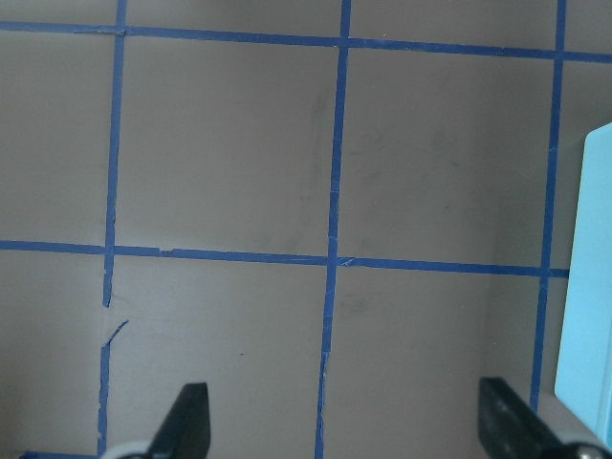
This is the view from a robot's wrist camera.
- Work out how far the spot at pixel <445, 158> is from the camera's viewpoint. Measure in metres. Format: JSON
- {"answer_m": 0.488}
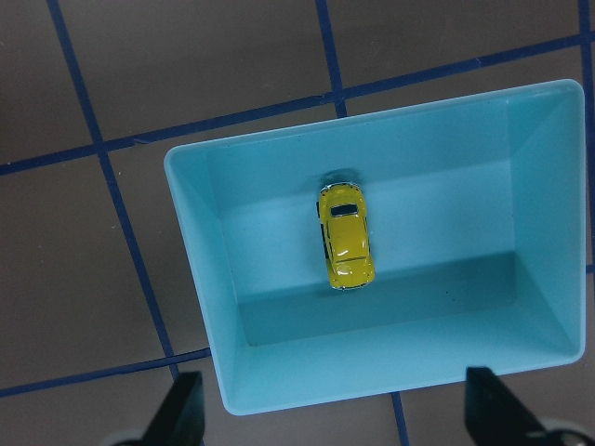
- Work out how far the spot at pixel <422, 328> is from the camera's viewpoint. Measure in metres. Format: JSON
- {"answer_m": 0.456}
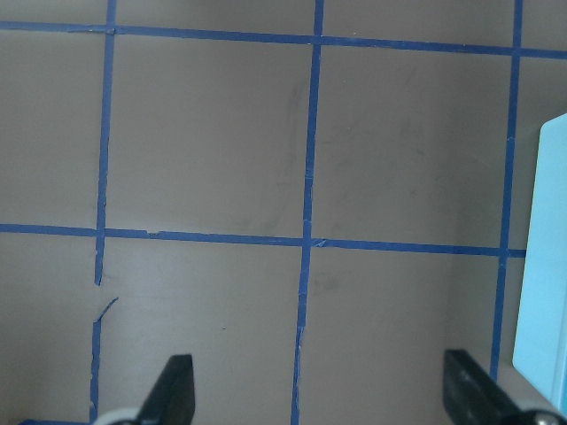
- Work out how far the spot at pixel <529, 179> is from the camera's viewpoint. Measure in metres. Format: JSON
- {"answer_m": 0.493}
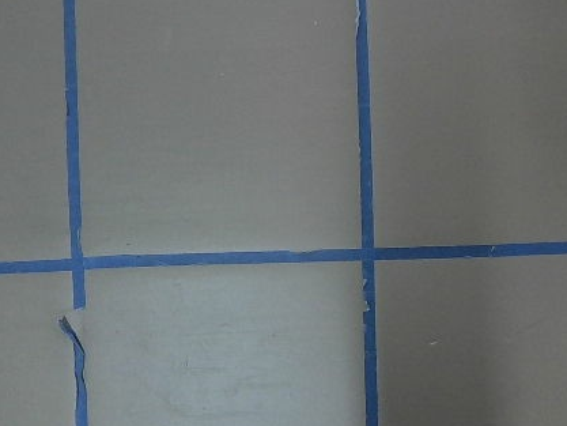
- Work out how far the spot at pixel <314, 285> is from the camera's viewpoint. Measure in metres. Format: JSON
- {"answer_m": 0.516}
